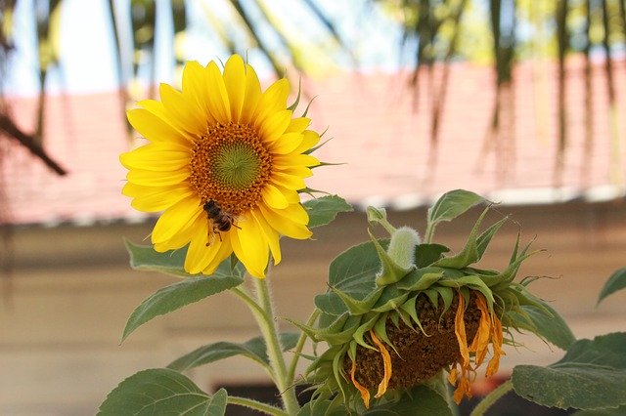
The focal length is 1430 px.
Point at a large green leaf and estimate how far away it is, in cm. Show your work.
Location: (232, 351)
Edges: (167, 366), (297, 339)
Size in pixels = √((297 − 167)² + (366 − 339)²) = 133 px
Actual size ≈ 6.1 cm
Depth = focal length × actual size / size in pixels = 1430 × 6.1 / 133 = 65.6 cm
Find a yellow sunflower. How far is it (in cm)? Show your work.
Location: (222, 166)
Edges: (208, 64), (253, 275)
Size in pixels = √((253 − 208)² + (275 − 64)²) = 216 px
Actual size ≈ 8.4 cm
Depth = focal length × actual size / size in pixels = 1430 × 8.4 / 216 = 55.6 cm
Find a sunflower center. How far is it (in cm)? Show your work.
Location: (417, 347)
Edges: (358, 381), (479, 311)
Size in pixels = √((479 − 358)² + (381 − 311)²) = 140 px
Actual size ≈ 5.3 cm
Depth = focal length × actual size / size in pixels = 1430 × 5.3 / 140 = 54.1 cm
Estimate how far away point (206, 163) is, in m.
0.56
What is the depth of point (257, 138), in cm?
56.5
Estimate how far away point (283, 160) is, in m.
0.55
